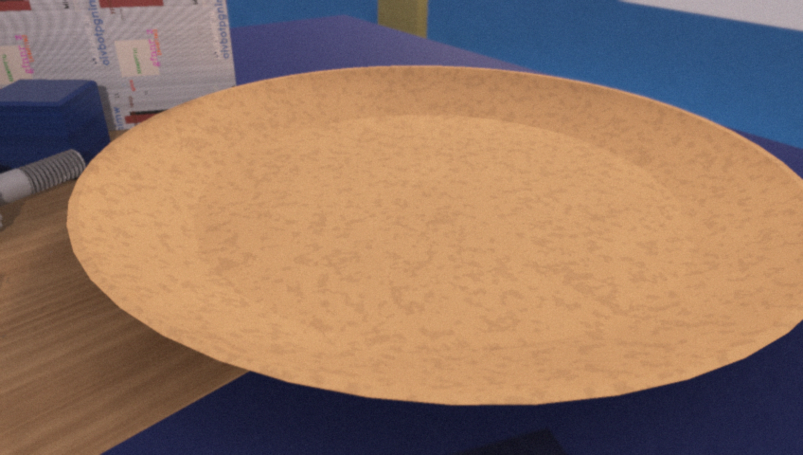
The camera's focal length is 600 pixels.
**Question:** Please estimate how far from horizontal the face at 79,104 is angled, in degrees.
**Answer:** 90

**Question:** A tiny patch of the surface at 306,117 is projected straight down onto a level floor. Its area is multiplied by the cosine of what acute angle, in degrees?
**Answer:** 24

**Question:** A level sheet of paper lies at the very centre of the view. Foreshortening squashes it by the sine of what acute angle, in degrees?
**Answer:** 30

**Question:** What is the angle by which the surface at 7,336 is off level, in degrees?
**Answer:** 0

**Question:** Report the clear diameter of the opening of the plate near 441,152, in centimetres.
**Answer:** 27.1

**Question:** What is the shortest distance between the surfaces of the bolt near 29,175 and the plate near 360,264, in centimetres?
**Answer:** 1.5

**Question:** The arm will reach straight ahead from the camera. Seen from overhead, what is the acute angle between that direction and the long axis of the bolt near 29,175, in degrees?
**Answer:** 30

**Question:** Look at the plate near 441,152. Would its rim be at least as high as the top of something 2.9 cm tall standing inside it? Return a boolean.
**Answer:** False

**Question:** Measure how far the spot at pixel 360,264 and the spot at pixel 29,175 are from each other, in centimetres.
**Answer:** 14.1

